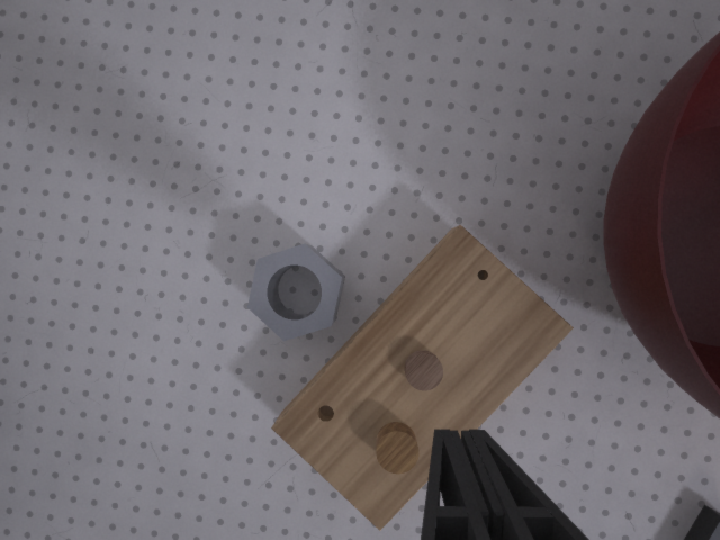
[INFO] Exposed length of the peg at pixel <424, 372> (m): 0.006
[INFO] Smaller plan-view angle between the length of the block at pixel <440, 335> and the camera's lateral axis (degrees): 47
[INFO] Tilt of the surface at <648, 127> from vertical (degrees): 7
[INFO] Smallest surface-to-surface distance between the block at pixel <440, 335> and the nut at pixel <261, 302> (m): 0.011
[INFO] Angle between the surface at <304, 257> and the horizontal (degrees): 0
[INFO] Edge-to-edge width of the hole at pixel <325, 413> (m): 0.007
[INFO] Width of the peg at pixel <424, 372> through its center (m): 0.016
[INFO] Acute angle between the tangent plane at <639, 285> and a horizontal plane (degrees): 84
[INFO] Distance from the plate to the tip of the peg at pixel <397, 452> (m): 0.010
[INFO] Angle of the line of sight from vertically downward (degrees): 2
